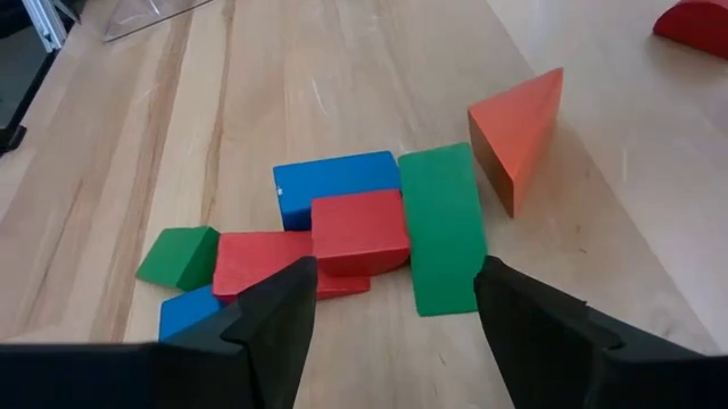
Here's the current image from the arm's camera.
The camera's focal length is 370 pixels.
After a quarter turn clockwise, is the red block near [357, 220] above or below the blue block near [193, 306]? below
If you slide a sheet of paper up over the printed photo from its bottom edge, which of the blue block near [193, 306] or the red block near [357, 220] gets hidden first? the blue block
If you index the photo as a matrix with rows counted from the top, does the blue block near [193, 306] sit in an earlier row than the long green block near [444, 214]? no
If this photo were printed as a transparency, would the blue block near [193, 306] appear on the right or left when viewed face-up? left
